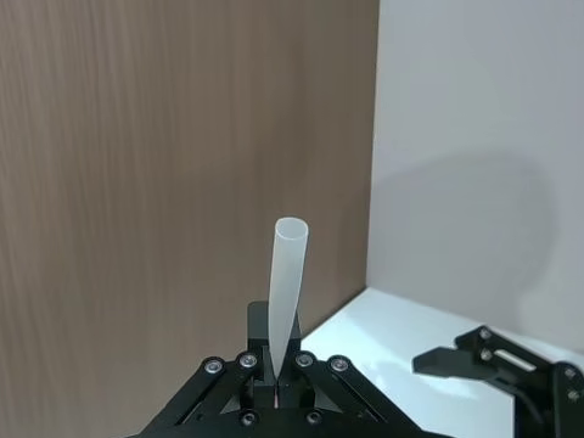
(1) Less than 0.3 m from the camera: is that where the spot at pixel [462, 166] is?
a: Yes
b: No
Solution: b
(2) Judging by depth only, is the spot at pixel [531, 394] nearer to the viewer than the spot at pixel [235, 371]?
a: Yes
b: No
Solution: b
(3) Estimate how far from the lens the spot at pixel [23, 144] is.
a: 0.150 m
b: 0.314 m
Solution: b
